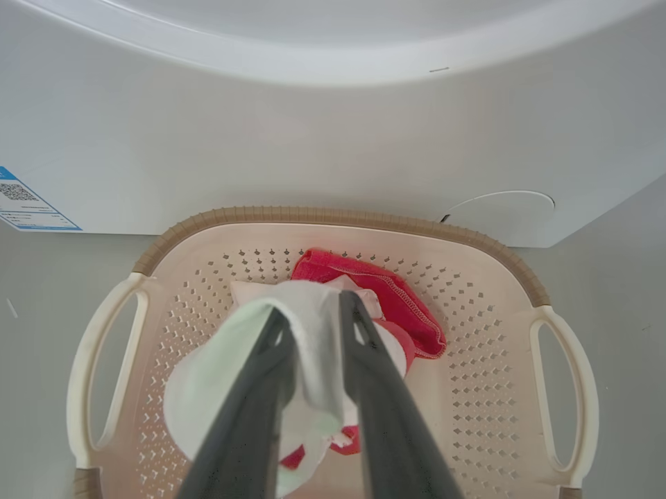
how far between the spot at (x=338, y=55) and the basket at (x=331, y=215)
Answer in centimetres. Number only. 10.3
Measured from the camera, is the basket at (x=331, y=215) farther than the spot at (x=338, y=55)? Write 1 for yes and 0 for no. 1
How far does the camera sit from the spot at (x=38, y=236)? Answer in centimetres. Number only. 33.8
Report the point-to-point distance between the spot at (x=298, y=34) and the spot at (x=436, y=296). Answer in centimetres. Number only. 23.5
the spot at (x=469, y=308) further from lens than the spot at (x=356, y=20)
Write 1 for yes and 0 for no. 1
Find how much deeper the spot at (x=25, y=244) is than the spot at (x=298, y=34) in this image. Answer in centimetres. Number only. 14.6
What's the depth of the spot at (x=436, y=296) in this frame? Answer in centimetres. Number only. 31.1
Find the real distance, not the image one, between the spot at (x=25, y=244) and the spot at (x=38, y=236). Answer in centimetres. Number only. 1.4
